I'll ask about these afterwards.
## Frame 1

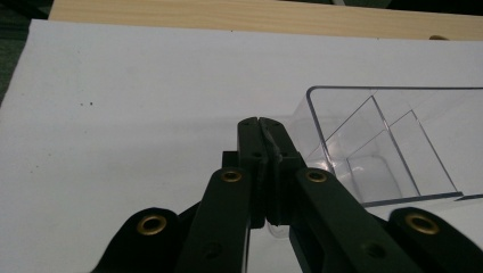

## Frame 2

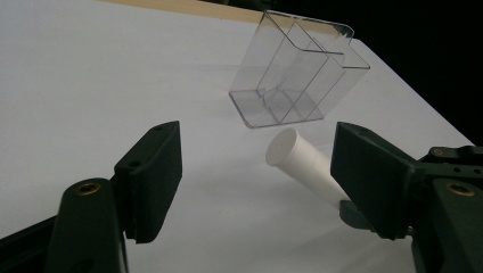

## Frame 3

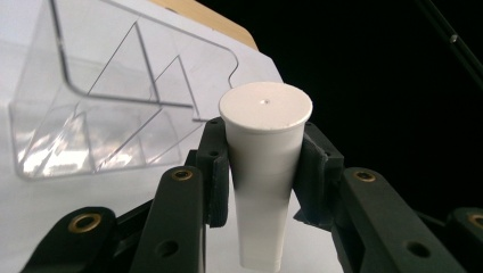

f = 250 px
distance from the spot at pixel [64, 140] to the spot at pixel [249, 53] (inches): 15.9
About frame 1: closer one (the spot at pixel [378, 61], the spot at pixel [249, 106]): spot at pixel [249, 106]
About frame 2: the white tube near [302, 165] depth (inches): 5.7
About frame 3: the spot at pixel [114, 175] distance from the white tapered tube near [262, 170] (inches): 5.7
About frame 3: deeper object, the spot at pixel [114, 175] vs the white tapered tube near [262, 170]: spot at pixel [114, 175]
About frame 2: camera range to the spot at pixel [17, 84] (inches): 7.7
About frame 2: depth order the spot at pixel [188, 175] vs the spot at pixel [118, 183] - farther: spot at pixel [188, 175]
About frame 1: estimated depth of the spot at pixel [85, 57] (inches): 9.3
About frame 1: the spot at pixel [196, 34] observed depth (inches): 10.9
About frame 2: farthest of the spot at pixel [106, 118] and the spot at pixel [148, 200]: spot at pixel [106, 118]
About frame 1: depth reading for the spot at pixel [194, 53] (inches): 10.3
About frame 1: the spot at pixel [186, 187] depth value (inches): 7.5
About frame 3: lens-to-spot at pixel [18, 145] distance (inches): 6.0
